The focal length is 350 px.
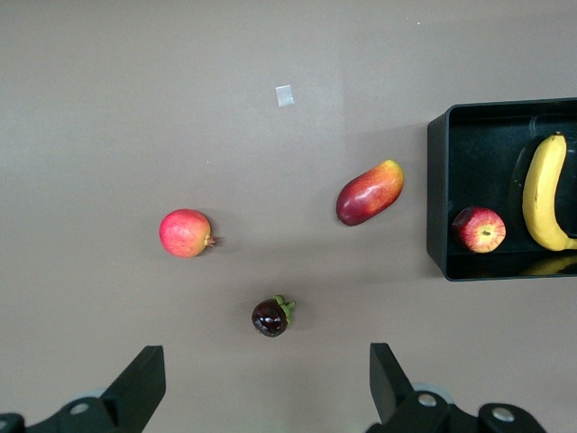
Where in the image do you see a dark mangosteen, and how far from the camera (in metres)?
(270, 317), 0.556 metres

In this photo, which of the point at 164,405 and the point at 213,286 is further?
the point at 164,405

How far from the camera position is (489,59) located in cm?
52.8

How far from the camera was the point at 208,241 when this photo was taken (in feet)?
1.838

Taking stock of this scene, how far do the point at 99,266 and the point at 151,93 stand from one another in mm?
312

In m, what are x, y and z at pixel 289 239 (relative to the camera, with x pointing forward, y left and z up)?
(0.587, 0.002, -0.032)

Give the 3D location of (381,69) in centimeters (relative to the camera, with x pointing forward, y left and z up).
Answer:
(53.6, -13.9, 23.2)

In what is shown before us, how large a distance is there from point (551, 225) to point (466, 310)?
0.619 ft

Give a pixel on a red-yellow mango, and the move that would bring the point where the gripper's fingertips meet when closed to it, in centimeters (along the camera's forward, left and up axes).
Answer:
(370, 191), offset (34.7, -12.7, 10.4)

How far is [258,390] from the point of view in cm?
63.9

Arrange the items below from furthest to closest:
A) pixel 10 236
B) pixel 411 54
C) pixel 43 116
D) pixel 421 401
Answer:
1. pixel 10 236
2. pixel 43 116
3. pixel 411 54
4. pixel 421 401

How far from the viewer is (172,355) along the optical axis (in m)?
0.635

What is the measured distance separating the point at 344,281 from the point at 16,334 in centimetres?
61.0

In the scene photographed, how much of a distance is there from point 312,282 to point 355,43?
1.270 feet

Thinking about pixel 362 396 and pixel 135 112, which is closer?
pixel 135 112

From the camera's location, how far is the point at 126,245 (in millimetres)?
602

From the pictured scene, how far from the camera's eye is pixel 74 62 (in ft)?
1.812

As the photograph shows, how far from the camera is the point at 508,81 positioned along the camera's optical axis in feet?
1.748

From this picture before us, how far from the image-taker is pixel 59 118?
0.569m

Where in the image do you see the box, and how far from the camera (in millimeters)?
[439, 198], 503 millimeters
